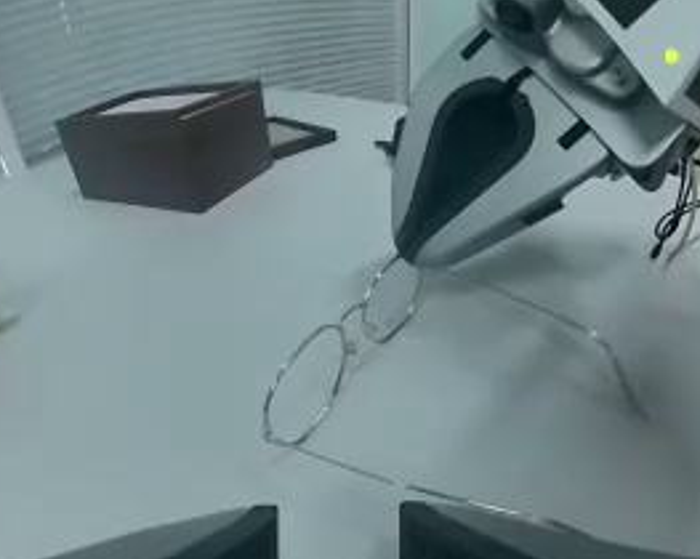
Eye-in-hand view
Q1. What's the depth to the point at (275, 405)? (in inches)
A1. 7.2 inches

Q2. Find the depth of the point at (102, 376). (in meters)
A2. 0.200 meters

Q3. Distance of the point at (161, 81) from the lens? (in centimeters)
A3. 72.1 centimeters

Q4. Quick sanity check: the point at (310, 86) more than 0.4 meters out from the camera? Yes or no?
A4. yes

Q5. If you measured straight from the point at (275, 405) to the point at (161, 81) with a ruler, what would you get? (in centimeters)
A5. 78.4 centimeters

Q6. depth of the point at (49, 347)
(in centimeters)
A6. 22.0 centimeters

